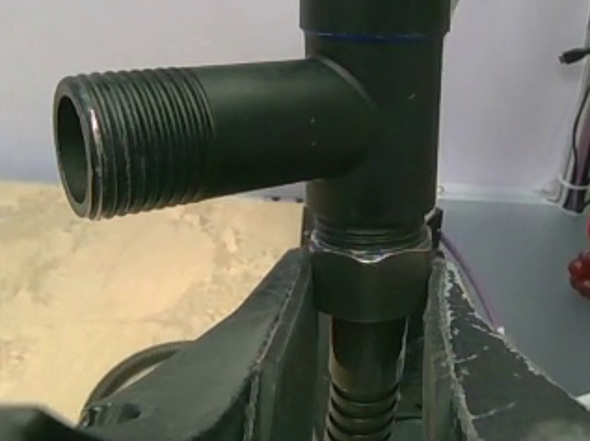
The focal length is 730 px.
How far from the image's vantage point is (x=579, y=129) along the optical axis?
82.8 cm

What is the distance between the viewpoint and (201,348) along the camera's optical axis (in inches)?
3.83

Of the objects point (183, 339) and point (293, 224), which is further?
point (293, 224)

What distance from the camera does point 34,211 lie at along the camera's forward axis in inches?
32.85

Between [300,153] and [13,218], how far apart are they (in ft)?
2.524

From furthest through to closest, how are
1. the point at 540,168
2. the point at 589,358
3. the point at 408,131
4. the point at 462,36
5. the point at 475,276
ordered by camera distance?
1. the point at 540,168
2. the point at 462,36
3. the point at 475,276
4. the point at 589,358
5. the point at 408,131

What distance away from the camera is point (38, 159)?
3.048 feet

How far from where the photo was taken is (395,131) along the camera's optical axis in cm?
11.8

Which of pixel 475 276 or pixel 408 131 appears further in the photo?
pixel 475 276

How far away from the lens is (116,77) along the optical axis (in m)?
0.101

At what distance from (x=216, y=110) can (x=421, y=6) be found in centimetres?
3.7

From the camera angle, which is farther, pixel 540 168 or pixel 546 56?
pixel 540 168

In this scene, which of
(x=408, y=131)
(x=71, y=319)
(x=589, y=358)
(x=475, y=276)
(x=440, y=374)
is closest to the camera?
(x=440, y=374)

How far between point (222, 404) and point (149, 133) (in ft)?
0.127

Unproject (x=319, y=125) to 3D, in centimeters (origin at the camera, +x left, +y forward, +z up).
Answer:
(-0.4, 11.1, 1.5)

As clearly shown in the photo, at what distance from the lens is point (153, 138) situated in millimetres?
99

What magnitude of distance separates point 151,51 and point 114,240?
21.9 cm

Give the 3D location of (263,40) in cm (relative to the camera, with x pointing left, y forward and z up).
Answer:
(3.5, 82.5, 20.5)

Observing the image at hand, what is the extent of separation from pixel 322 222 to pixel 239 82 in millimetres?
33

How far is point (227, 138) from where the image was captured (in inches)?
4.12

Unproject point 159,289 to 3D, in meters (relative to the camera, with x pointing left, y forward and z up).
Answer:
(0.126, 0.729, -0.063)

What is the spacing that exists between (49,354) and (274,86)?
1.943ft

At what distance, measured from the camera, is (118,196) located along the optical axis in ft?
0.328
